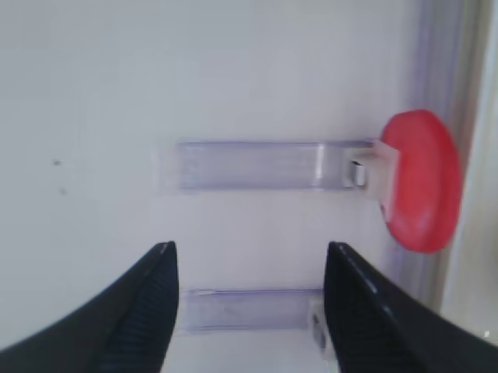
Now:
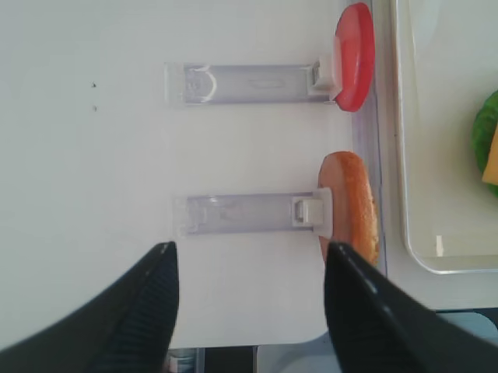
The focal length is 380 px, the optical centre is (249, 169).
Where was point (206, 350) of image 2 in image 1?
out of view
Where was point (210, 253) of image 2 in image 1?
[207, 346]
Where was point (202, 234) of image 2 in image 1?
[199, 329]
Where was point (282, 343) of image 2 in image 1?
out of view
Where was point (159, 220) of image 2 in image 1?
hidden
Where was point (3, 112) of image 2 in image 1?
out of view
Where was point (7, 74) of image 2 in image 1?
out of view
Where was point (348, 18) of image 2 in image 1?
[416, 133]
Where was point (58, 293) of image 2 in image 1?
out of view
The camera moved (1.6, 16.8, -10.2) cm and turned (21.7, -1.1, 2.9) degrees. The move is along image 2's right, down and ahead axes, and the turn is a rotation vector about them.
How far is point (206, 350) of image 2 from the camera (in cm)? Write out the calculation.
In image 1: out of view, so can't triangulate
Estimated depth ≈ 32.7 cm
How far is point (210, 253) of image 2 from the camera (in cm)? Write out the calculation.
In image 1: (207, 346)
Lens distortion: small
Corrected for the turn = (207, 346) rotated by (-21.7, 1.1, -2.9) degrees = (218, 574)
Disparity in y = 574 - 253 = 321 px
Pixels from centre = 574 - 169 = 405 px
Depth = (focal length × move down - pixels from centre × move ahead) / disparity = (380 × 16.8 - 405 × (-10.2)) / 321 = (6384 - (-4131)) / 321 = 10515 / 321 = 32.8 cm
